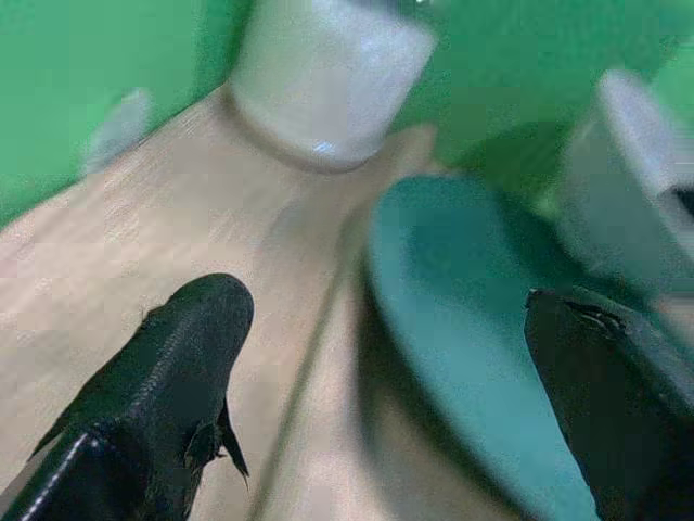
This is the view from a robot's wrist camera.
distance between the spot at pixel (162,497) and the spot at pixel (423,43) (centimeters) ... 26
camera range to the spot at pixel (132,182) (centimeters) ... 19
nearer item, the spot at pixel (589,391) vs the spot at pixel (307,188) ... spot at pixel (589,391)
